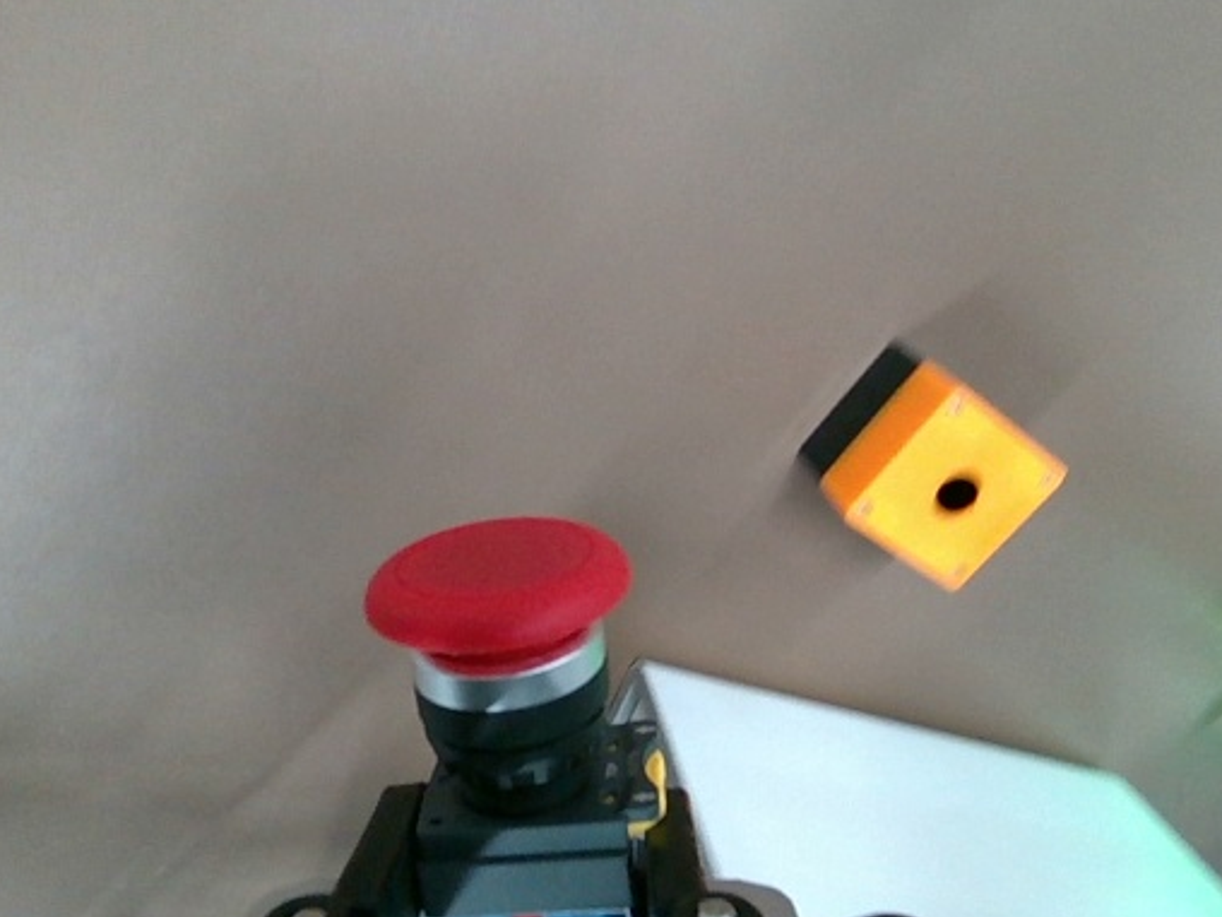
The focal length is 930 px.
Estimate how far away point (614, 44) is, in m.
0.36
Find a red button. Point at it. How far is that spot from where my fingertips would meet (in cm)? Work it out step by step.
Where the fingertips would meet: pixel (533, 836), depth ≈ 16.4 cm
Red button: pixel (501, 595), depth ≈ 13.2 cm
Ahead = object depth - fingertip depth = 13.2 - 16.4 = -3.2 cm
Right of the fingertips ≈ -0.2 cm
Down from the fingertips ≈ -4.6 cm
Straight-line distance = sqrt(ahead^2 + right^2 + down^2) = sqrt((-3.2)^2 + (-0.2)^2 + (-4.6)^2) = 5.6 cm
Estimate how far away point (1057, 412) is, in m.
0.48
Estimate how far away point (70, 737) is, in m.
0.48
